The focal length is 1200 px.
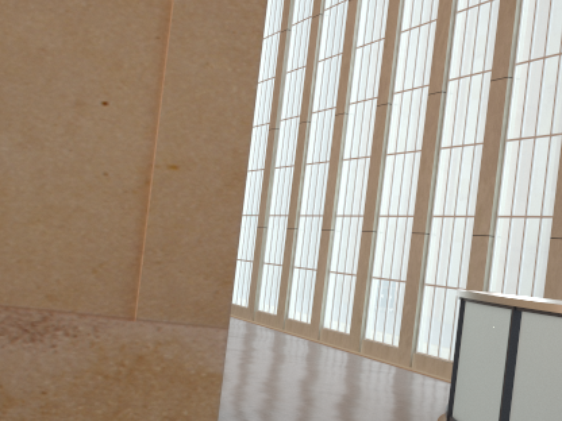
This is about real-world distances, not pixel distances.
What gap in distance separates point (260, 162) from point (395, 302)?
553 inches

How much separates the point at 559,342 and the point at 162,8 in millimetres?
6461

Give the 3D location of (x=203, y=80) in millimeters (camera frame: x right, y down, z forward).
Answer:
(-442, -738, 6798)

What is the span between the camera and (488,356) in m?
13.3

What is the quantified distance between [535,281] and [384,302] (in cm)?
756

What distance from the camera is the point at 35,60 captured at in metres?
6.53

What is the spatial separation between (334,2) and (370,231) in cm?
918

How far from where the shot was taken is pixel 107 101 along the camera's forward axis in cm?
666

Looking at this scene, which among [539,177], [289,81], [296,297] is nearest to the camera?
[539,177]

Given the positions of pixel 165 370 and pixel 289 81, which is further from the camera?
pixel 289 81

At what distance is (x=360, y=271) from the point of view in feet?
108

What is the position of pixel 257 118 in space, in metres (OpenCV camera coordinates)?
(-0.89, -3.45, 44.83)

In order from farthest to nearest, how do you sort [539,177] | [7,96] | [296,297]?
[296,297], [539,177], [7,96]

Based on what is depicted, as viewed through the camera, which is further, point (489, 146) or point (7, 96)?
point (489, 146)

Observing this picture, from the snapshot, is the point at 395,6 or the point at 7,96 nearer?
the point at 7,96

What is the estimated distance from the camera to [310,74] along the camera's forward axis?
39.2 metres

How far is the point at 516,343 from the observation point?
12.7 meters

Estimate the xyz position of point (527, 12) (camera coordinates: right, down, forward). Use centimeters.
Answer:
(534, -428, 2625)

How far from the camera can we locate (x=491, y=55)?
27.6m

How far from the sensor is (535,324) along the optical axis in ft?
40.0

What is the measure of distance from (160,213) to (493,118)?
68.4 feet

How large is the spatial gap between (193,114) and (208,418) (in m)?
1.74

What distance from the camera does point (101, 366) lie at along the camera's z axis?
6.61 m
